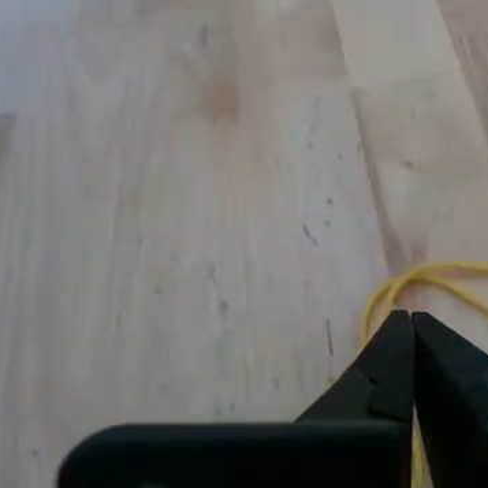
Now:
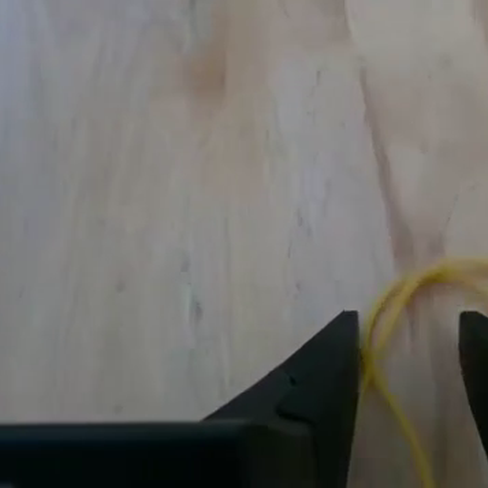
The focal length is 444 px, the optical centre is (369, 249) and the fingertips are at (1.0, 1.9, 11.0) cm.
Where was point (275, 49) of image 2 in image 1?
[280, 79]
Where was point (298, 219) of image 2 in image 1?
[305, 229]
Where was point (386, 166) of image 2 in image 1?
[377, 183]
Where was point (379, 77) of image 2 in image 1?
[372, 105]
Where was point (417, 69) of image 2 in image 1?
[405, 99]
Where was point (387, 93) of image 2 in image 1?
[379, 121]
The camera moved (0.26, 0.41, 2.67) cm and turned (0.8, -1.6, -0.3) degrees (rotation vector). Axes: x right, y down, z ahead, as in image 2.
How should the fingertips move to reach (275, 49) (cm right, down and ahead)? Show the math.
Match in image 1: (280, 79)
Lens distortion: small
Corrected for the turn = (280, 79) rotated by (-0.8, 1.6, 0.3) degrees = (294, 86)
Disparity in y = 86 − 49 = 37 px
Pixels from centre = 86 − 249 = -163 px
Depth = (focal length × move down − pixels from centre × move ahead) / disparity = (444 × 0.41 − (-163) × 2.67) / 37 = (182.04 − (-435.21)) / 37 = 617.25 / 37 = 16.7 cm
Right of the camera = (x − centre x) × depth / focal length = (275 − 369) × 16.7 / 444 = -3.5 cm
Down from the camera = (y − centre y) × depth / focal length = (49 − 249) × 16.7 / 444 = -7.5 cm
Offset = (right, down, depth) − fingertips = (-3.5, -7.5, 16.7) − (1.0, 1.9, 11.0) = (-4.5, -9.4, 5.7) cm
Would the fingertips close on that exact spot? no
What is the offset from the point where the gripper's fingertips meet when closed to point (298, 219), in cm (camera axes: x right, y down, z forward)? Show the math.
Match in image 1: (305, 229)
Lens distortion: small
Corrected for the turn = (305, 229) rotated by (-0.8, 1.6, 0.3) degrees = (318, 235)
Disparity in x = 318 − 298 = 20 px
Pixels from centre = 318 − 369 = -51 px
Depth = (focal length × move right − pixels from centre × move ahead) / disparity = (444 × 0.26 − (-51) × 2.67) / 20 = (115.44 − (-136.17)) / 20 = 251.61 / 20 = 12.6 cm
Right of the camera = (x − centre x) × depth / focal length = (298 − 369) × 12.6 / 444 = -2.0 cm
Down from the camera = (y − centre y) × depth / focal length = (219 − 249) × 12.6 / 444 = -0.9 cm
Offset = (right, down, depth) − fingertips = (-2.0, -0.9, 12.6) − (1.0, 1.9, 11.0) = (-3.0, -2.8, 1.6) cm
Would the fingertips close on that exact spot? no
